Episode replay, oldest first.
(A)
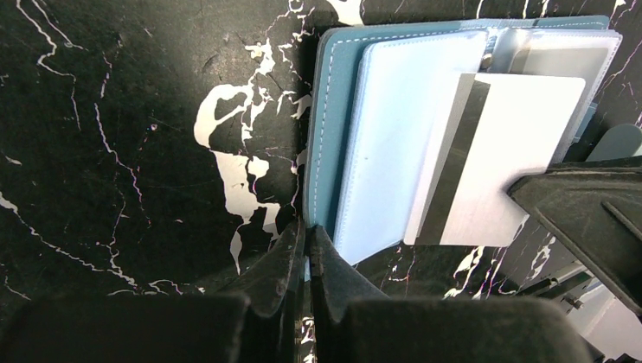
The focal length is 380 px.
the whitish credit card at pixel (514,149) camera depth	6.1 in
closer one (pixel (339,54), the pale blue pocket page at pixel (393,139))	pixel (339,54)
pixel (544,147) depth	6.1 in
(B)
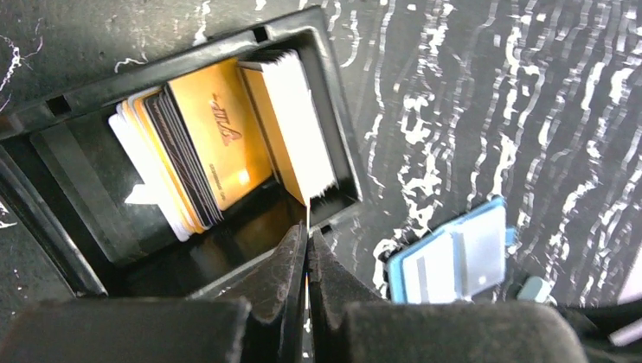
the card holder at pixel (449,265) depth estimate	15.1 in
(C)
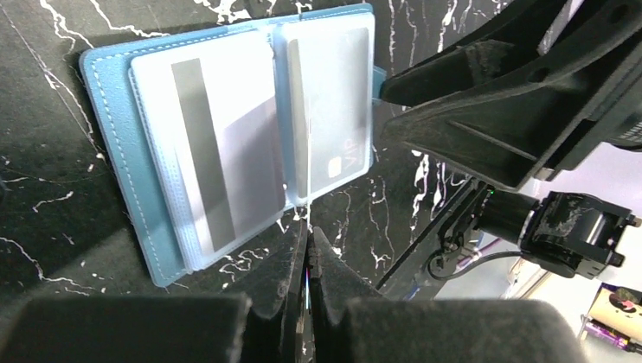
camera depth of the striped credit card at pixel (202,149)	6.2 in
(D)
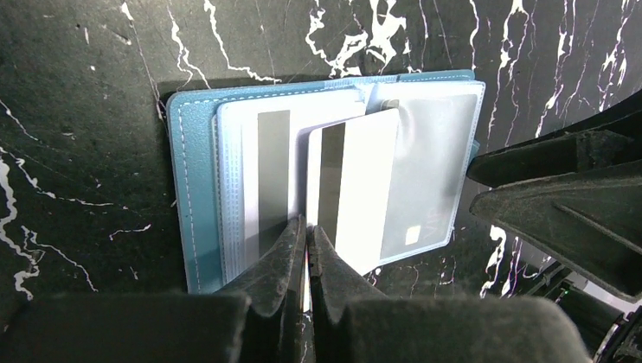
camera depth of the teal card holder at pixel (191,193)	5.0 in
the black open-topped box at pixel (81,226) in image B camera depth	8.4 in
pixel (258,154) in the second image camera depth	9.7 in
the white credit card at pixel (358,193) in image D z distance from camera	6.5 in
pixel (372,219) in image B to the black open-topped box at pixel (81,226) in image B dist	8.8 in
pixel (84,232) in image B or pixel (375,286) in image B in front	pixel (84,232) in image B
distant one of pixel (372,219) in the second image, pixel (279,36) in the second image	pixel (372,219) in the second image
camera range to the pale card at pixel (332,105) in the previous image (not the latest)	8.0 in
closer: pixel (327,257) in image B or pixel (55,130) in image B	pixel (327,257) in image B
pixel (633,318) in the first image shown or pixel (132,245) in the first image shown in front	pixel (132,245) in the first image shown
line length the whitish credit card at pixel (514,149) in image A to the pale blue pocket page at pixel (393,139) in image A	2.3 in
